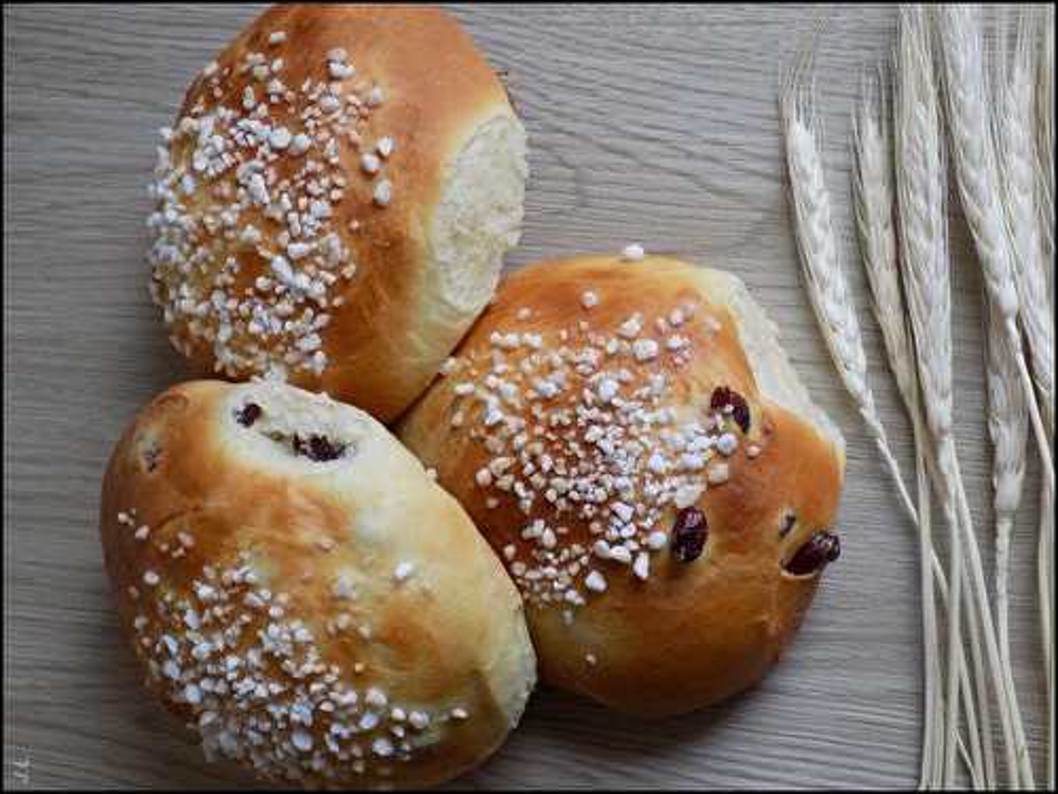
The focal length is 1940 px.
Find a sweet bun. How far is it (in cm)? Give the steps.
Pixel: (637, 477)
Opposite edges: (540, 265), (739, 689)
Apparent size = sqrt((739 - 540)^2 + (689 - 265)^2) = 468 px
Real size: about 9.7 cm
Depth = focal length * real size / apparent size = 1940 * 9.7 / 468 = 40.2 cm
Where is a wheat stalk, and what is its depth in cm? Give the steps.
Pixel: (828, 261)
Opposite edges: (790, 75), (917, 519)
Apparent size = sqrt((917 - 790)^2 + (519 - 75)^2) = 462 px
Real size: about 10.2 cm
Depth = focal length * real size / apparent size = 1940 * 10.2 / 462 = 42.8 cm
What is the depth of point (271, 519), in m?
0.392
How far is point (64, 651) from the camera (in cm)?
46.3
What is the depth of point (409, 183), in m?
0.402
